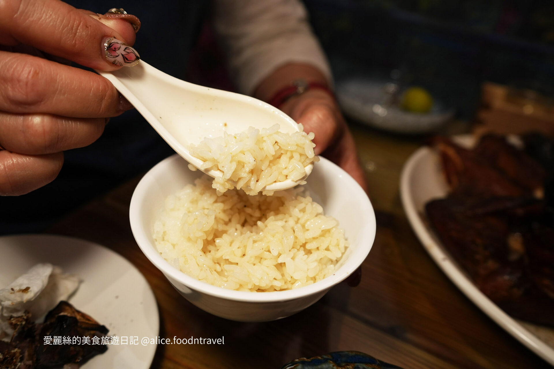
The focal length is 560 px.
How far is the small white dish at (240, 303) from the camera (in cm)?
29.7
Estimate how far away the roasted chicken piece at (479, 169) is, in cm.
47.3
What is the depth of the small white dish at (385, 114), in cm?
53.0
